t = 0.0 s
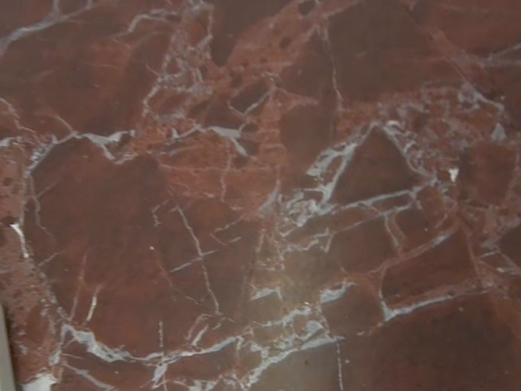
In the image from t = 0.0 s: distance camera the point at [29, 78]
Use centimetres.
30.4 centimeters

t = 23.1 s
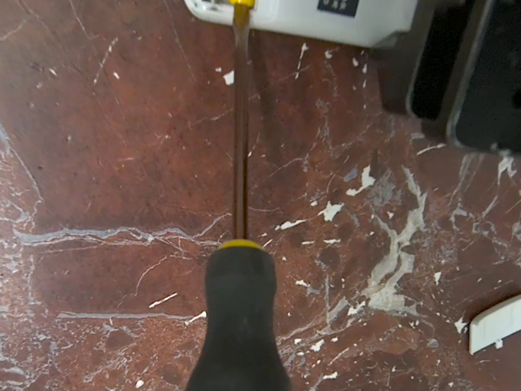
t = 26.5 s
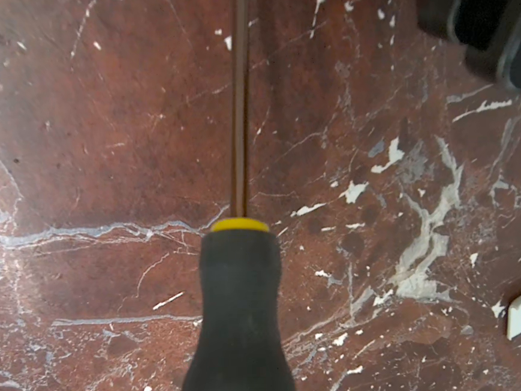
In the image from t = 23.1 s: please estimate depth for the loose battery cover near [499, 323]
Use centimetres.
29.1 centimeters

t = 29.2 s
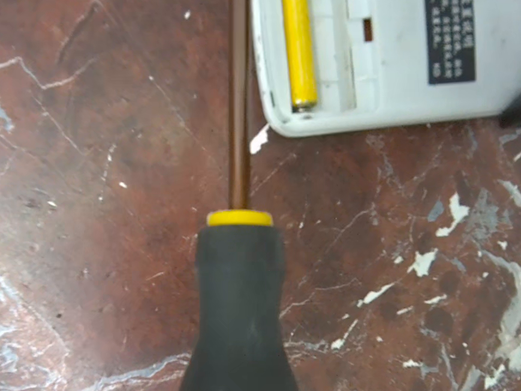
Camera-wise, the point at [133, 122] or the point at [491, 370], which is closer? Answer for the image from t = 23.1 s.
The point at [133, 122]

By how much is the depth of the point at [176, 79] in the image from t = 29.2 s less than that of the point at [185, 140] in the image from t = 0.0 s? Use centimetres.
11.7 centimeters

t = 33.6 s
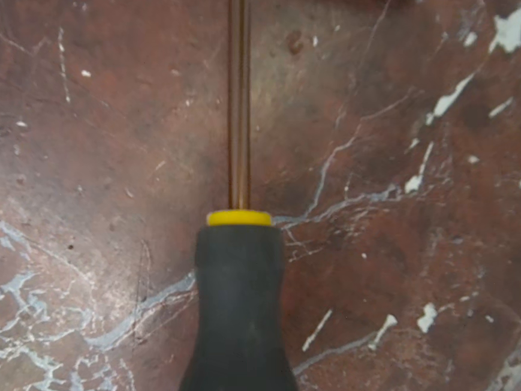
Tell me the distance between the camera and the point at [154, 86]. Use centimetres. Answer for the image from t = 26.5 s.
15.2 centimeters

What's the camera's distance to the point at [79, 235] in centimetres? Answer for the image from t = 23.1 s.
17.7 centimeters

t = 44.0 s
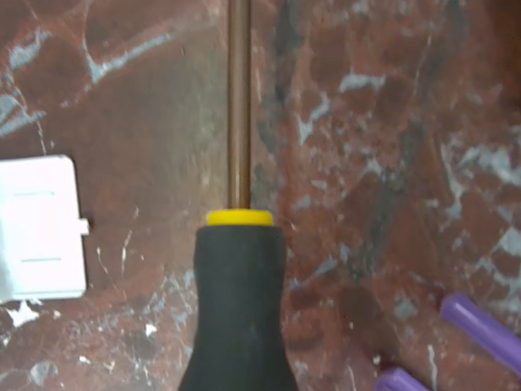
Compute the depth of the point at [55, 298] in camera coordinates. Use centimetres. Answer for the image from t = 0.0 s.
23.3 centimeters

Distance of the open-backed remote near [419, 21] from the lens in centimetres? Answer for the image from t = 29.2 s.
13.9 centimeters

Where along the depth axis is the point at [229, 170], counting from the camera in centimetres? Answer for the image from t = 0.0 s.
24.3 centimeters

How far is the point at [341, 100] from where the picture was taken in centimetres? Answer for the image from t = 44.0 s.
14.6 centimeters

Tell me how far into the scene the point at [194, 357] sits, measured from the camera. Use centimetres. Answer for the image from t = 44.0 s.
6.9 centimeters

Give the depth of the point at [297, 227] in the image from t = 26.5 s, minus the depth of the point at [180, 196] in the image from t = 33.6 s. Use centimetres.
6.8 centimeters

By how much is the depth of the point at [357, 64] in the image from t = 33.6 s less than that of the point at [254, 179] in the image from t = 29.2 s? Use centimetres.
2.3 centimeters

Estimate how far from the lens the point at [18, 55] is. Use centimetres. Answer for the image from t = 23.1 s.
15.4 centimeters

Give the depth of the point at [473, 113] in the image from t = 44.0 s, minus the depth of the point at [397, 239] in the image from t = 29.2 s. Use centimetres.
-2.2 centimeters

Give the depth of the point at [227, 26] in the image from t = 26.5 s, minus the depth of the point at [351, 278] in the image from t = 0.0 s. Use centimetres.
-5.2 centimeters

